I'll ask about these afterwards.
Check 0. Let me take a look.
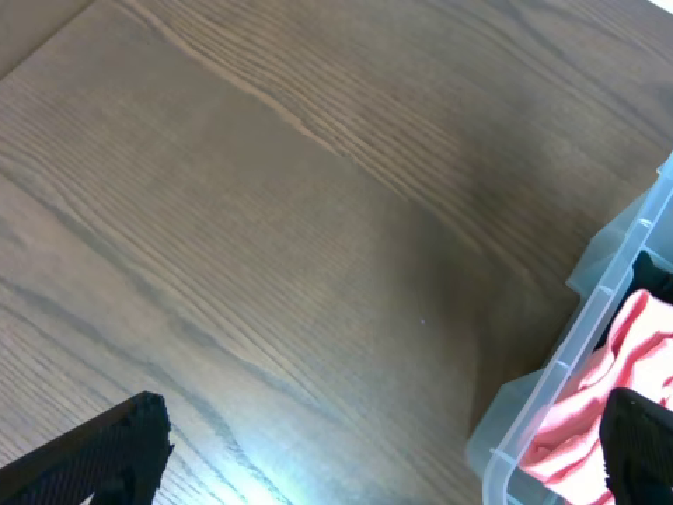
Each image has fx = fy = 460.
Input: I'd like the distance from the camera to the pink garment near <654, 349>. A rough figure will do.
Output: roughly 9 inches
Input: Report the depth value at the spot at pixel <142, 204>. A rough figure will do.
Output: roughly 16 inches
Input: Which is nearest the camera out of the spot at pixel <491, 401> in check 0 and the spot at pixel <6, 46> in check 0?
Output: the spot at pixel <491, 401> in check 0
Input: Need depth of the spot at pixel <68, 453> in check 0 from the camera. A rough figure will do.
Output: roughly 3 inches
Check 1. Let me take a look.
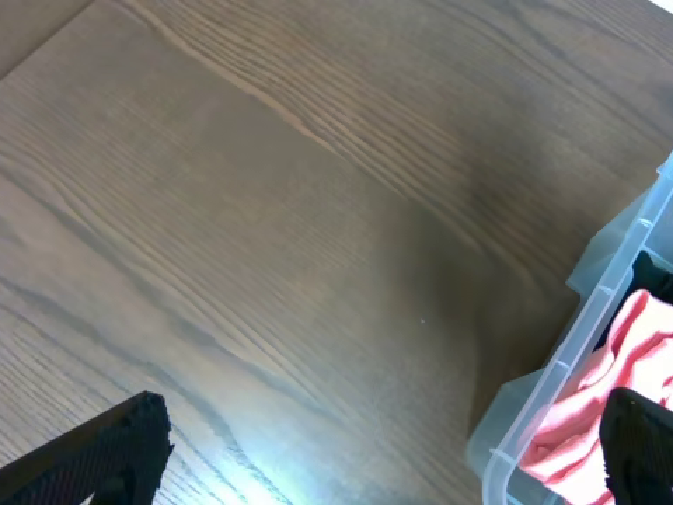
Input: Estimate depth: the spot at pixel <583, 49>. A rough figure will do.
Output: roughly 17 inches
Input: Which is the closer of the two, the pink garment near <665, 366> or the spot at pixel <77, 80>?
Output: the pink garment near <665, 366>
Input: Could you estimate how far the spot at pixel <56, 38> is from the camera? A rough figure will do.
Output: roughly 18 inches
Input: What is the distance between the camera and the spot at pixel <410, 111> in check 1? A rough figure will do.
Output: roughly 17 inches
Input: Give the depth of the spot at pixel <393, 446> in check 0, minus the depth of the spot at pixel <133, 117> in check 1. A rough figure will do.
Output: -3 inches
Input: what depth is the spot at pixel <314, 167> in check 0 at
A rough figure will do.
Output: roughly 16 inches
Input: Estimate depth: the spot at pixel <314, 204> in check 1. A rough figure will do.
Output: roughly 16 inches
